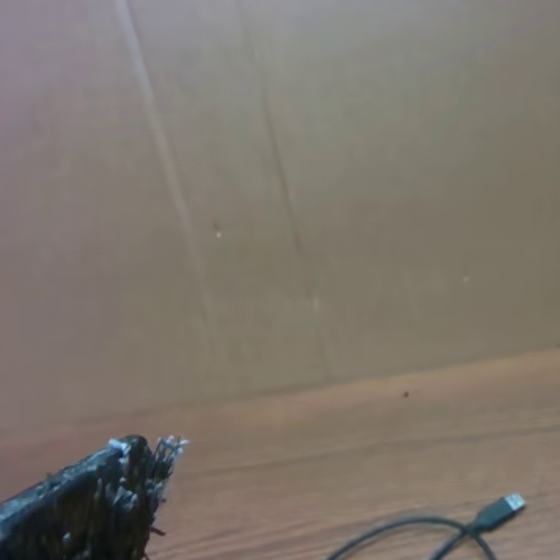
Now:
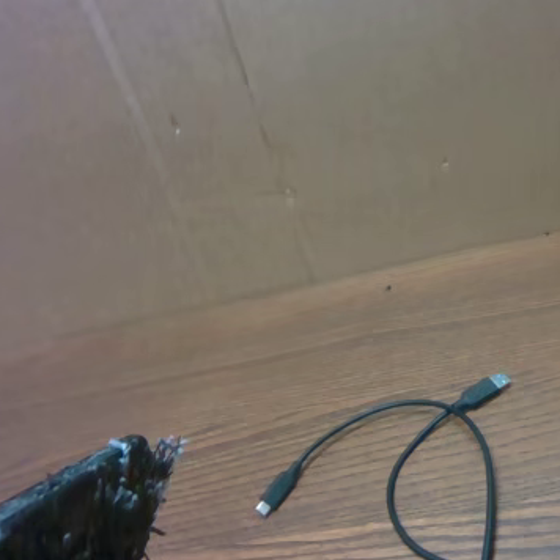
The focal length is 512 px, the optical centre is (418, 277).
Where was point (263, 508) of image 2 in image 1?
out of view
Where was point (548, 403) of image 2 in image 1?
out of view
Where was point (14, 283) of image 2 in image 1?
[44, 366]
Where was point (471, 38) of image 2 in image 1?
[493, 167]
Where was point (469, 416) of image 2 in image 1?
[484, 538]
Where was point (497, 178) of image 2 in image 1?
[514, 292]
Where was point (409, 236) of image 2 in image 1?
[428, 342]
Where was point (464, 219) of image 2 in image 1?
[482, 329]
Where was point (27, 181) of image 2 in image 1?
[74, 272]
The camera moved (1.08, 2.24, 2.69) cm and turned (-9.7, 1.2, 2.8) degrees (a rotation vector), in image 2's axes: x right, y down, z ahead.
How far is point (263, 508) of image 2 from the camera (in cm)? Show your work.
Match in image 1: out of view, so can't triangulate
Depth ≈ 33.1 cm
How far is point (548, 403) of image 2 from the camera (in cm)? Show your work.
Match in image 1: out of view, so can't triangulate
Depth ≈ 36.2 cm
